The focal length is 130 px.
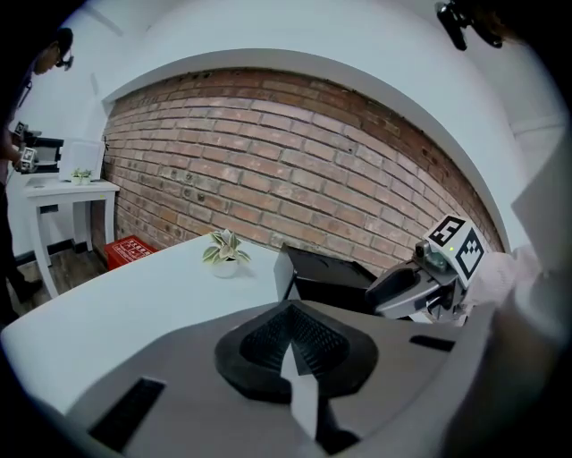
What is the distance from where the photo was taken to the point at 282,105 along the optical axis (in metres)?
0.392

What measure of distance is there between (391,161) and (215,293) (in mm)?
676

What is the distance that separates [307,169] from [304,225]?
0.639ft

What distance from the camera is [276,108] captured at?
396mm

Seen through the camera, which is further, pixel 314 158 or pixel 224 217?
pixel 224 217

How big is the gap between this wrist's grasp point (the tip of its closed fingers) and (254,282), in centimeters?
19.4

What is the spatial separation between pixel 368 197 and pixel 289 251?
36.7cm

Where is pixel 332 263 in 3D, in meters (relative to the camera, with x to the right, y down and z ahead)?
(0.115, 0.086, 0.335)

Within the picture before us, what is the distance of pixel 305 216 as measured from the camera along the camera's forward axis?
46.0cm

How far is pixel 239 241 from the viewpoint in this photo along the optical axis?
10.78 inches

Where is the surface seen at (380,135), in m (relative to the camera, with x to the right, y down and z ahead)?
(0.355, -0.365, 0.393)

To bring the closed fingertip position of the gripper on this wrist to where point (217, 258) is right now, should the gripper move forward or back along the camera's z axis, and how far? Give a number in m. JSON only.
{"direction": "forward", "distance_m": 0.103}

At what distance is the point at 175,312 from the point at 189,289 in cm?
5.4

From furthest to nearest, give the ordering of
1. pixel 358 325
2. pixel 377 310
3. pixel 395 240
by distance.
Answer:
pixel 395 240
pixel 377 310
pixel 358 325

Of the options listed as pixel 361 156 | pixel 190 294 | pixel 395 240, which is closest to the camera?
pixel 190 294

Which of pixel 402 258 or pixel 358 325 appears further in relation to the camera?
pixel 402 258

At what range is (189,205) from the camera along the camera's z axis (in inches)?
18.41

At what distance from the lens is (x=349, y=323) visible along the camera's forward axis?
0.068 meters

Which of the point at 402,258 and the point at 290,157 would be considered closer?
the point at 290,157

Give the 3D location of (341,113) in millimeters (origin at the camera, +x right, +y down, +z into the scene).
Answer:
(202, -437, 388)

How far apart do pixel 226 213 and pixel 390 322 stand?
1.680 ft

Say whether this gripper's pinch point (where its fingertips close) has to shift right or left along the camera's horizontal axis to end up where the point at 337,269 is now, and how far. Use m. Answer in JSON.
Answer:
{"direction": "right", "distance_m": 0.113}

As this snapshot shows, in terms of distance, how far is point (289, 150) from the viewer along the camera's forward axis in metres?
0.424

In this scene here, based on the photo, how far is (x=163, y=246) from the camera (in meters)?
0.504

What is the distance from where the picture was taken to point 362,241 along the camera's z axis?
465 mm

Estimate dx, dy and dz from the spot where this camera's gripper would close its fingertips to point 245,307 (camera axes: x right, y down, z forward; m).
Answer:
(-0.078, 0.075, 0.091)

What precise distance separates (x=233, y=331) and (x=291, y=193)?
42.9 cm
